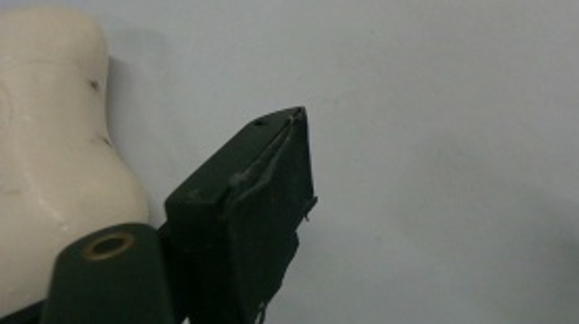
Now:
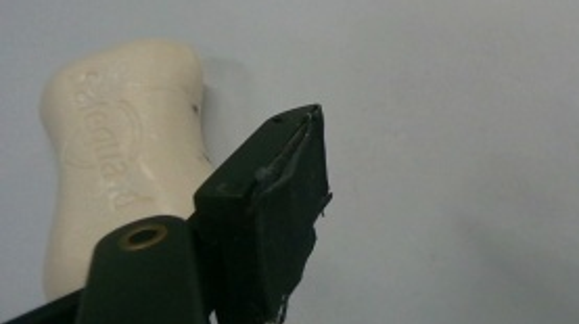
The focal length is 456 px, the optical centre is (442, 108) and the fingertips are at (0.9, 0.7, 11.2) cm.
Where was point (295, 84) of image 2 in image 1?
[225, 57]
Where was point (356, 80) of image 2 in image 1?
[297, 52]
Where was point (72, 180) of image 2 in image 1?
out of view
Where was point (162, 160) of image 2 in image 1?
[37, 145]
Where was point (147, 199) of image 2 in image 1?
[13, 192]
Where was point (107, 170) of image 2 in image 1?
out of view
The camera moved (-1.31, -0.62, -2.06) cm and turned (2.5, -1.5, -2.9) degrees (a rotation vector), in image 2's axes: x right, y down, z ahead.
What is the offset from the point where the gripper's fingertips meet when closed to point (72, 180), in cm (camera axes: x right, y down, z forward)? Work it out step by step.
Same point in image 1: out of view, so can't triangulate
Depth ≈ 12.5 cm
Right of the camera ≈ -10.3 cm
Down from the camera ≈ 2.0 cm
From the fingertips = (right, down, depth) - fingertips = (-10.3, 2.0, 12.5) - (0.9, 0.7, 11.2) = (-11.2, 1.3, 1.3) cm
Would the fingertips close on that exact spot? no
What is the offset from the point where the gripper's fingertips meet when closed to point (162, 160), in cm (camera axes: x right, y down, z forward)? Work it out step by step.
Same point in image 1: (37, 145)
Lens distortion: small
With the camera's turn undone = (37, 145) rotated by (-2.5, 1.5, 2.9) degrees = (55, 144)
Parallax in x = 55 - 162 = -107 px
Pixels from centre = 55 - 442 = -387 px
Depth = (focal length · move right - pixels from centre · move ahead) / parallax = (456 · (-1.31) - (-387) · (-2.06)) / (-107) = (-597.36 - 797.22) / (-107) = -1394.58 / (-107) = 13.0 cm
Right of the camera = (x - centre x) · depth / focal length = (162 - 442) · 13.0 / 456 = -8.0 cm
Down from the camera = (y - centre y) · depth / focal length = (160 - 108) · 13.0 / 456 = 1.5 cm
From the fingertips = (right, down, depth) - fingertips = (-8.0, 1.5, 13.0) - (0.9, 0.7, 11.2) = (-8.9, 0.8, 1.8) cm
Would the fingertips close on that exact spot? no
